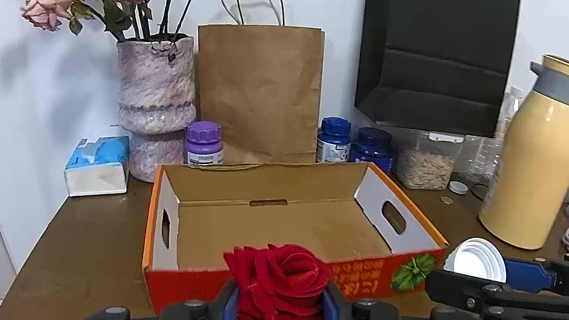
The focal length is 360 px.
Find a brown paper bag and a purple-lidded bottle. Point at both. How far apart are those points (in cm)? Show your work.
Brown paper bag: at (258, 73), depth ≈ 55.5 cm
Purple-lidded bottle: at (204, 145), depth ≈ 55.1 cm
Offset in the image plane ≈ 14.4 cm
Depth offset = 55.5 − 55.1 = 0.4 cm
Distance = √(offset in the image plane² + depth offset²) = √(14.4² + 0.4²) = 14.4 cm
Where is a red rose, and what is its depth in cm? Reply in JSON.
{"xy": [282, 282], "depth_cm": 13.1}
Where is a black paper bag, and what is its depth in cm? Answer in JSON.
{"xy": [441, 9], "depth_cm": 48.7}
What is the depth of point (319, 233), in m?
0.505
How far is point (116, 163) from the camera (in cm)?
52.2
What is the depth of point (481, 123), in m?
0.577
